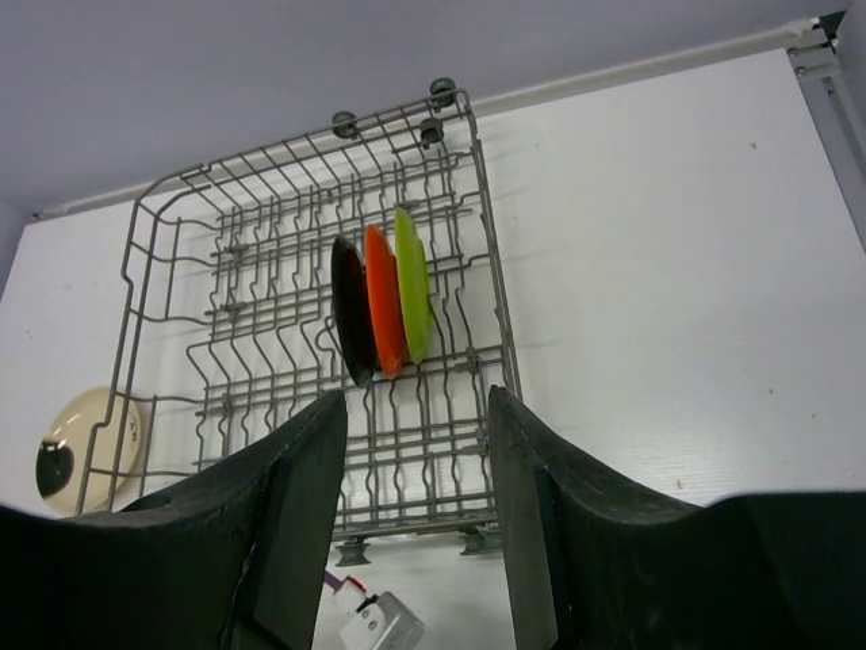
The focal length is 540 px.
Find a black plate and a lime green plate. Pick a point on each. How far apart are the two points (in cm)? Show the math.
Black plate: pixel (349, 301), depth ≈ 46.1 cm
Lime green plate: pixel (413, 278), depth ≈ 45.1 cm
Gap in the image plane ≈ 5.8 cm
Depth gap = 46.1 − 45.1 = 1.0 cm
Straight-line distance = √(gap in the image plane² + depth gap²) = √(5.8² + 1.0²) = 5.9 cm
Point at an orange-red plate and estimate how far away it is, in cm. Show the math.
Pixel: (383, 290)
Edges: (375, 227), (394, 376)
Size in pixels = √((394 − 375)² + (376 − 227)²) = 150 px
True size ≈ 13.4 cm
Distance from the camera = focal length × true size ÷ size in pixels = 540 × 13.4 ÷ 150 = 48.2 cm
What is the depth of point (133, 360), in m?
0.671
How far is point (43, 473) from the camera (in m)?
0.636
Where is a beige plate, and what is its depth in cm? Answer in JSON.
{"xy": [71, 429], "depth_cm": 65.6}
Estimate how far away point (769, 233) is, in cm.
51.0
